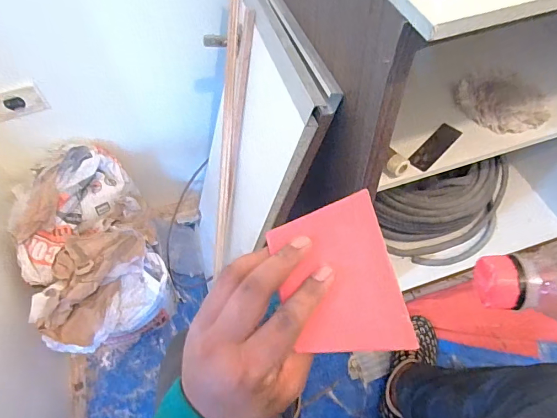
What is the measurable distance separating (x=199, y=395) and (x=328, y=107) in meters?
0.404

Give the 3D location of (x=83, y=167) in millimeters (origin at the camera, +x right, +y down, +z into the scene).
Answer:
(-470, -99, 972)

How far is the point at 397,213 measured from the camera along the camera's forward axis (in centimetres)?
101.0

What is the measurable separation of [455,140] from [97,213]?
0.829 m

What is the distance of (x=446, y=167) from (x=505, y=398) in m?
0.389

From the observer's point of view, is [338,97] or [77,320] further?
[77,320]

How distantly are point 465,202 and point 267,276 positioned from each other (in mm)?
879

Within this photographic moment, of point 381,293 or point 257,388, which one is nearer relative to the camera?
point 257,388

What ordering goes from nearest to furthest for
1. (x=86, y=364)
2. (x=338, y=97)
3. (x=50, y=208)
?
(x=338, y=97) → (x=50, y=208) → (x=86, y=364)

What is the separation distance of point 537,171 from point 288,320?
3.734 ft

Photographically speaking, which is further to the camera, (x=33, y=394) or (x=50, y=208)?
(x=50, y=208)

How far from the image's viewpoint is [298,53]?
583mm

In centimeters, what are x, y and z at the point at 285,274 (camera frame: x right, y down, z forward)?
(0.5, 4.2, 25.7)

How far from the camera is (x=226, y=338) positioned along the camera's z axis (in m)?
0.247

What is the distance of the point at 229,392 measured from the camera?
0.243 meters

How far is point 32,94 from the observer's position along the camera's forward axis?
856 mm

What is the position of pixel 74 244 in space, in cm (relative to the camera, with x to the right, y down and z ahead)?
(-45.3, 7.8, 89.6)

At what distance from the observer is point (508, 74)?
0.871m

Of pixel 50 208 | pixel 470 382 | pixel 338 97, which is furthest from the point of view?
pixel 50 208

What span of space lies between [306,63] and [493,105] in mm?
466

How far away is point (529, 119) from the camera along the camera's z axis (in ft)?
2.582

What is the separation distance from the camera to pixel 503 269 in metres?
0.217

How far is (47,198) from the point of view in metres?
0.903
